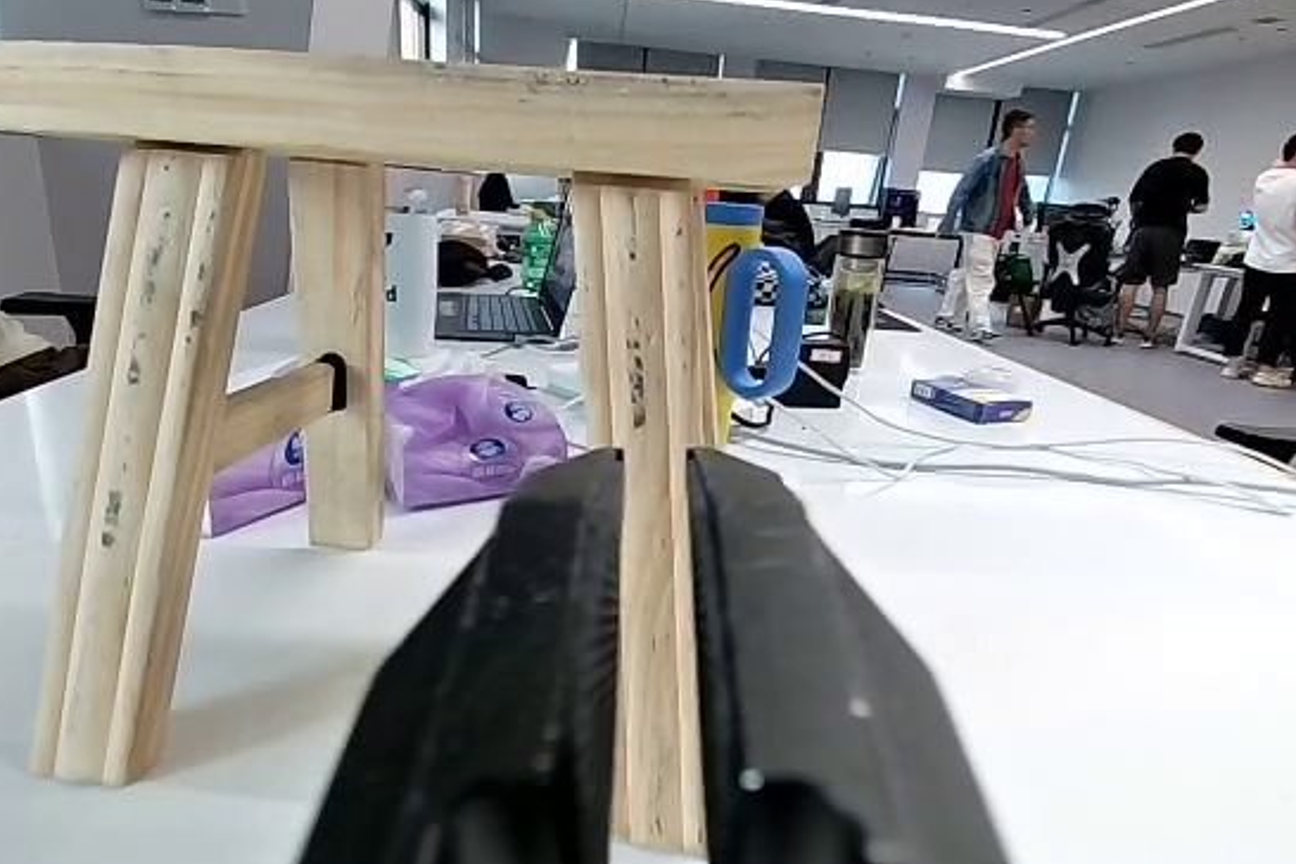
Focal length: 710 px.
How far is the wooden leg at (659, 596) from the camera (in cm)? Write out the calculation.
True span ≈ 21.0 cm
Opposite edges: (637, 187), (674, 849)
Apparent span = √((674 - 637)² + (849 - 187)²) = 663 px
Distance from the camera = focal length · true span / apparent span = 710 · 21.0 / 663 = 22.5 cm
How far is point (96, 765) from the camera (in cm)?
24.4
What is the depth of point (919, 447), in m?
0.676
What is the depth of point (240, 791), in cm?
24.8
